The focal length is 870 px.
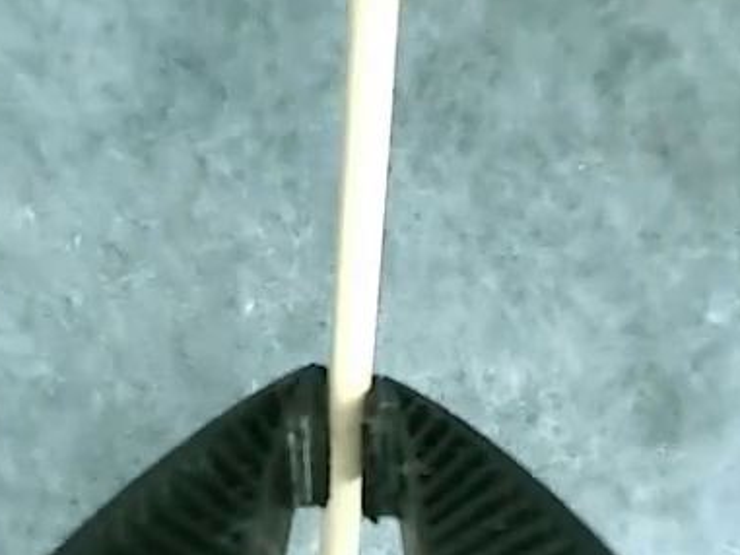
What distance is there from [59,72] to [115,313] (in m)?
0.040

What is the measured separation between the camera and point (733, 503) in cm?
15.7

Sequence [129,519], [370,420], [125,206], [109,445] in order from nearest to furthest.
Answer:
[129,519] → [370,420] → [125,206] → [109,445]

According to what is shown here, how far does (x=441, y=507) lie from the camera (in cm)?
9.9

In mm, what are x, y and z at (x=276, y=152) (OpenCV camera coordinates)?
(-14, -19, 131)

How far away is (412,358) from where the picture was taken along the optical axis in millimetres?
147

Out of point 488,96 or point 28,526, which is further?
point 28,526

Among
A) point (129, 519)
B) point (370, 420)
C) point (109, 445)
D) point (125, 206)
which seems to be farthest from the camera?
point (109, 445)

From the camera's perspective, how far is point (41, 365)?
151mm

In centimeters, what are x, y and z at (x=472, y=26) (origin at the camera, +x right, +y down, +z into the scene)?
(1.4, -3.5, 12.1)

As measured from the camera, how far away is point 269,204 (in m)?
0.135

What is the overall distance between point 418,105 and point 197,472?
60 millimetres

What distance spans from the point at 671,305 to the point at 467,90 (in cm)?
4.9

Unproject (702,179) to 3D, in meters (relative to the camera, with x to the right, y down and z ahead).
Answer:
(0.050, -0.015, 0.129)

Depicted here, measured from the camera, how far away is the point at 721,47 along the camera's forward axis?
120 millimetres

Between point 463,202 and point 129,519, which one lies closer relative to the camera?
point 129,519

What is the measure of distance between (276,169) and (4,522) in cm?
8.8

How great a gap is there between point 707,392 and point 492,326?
3.8 cm

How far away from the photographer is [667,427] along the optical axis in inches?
5.90

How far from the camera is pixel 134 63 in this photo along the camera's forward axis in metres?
0.126

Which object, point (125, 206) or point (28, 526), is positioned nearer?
point (125, 206)

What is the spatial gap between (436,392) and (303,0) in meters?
0.068

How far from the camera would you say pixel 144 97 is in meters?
0.128
